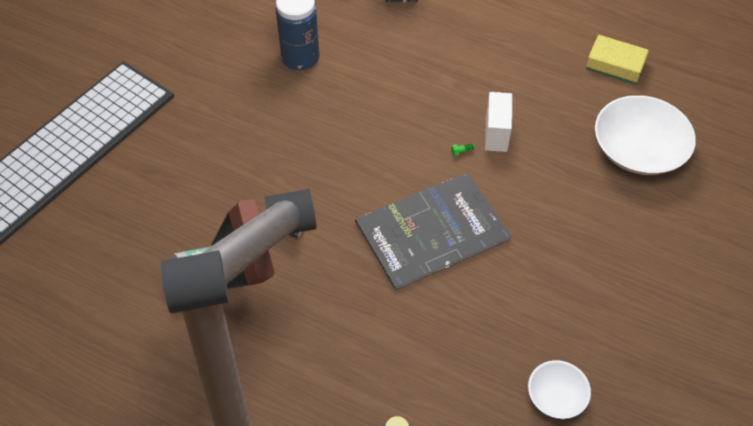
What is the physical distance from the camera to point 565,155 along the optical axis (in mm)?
1612

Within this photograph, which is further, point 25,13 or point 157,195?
point 25,13

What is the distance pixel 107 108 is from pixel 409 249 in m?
0.609

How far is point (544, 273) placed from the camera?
4.850 ft

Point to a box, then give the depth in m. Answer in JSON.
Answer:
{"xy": [498, 122], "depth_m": 1.570}

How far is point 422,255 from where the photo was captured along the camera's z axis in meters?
1.485

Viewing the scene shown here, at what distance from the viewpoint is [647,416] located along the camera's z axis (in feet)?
4.410

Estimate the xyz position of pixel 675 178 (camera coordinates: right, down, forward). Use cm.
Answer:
(51.1, -5.8, 158.4)

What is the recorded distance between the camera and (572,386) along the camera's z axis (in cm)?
136.4

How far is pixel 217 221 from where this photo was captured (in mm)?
1533

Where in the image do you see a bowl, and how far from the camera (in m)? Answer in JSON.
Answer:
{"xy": [645, 135], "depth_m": 1.633}

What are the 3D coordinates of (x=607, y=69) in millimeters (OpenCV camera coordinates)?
(425, -264, 1702)

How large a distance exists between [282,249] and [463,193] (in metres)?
0.316

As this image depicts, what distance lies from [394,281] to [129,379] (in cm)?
42.7

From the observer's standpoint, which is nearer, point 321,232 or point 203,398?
point 203,398

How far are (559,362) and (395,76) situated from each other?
24.94 inches

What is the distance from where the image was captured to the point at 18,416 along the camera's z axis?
52.83 inches

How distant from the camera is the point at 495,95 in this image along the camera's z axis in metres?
1.604

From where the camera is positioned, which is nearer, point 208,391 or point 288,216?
point 208,391
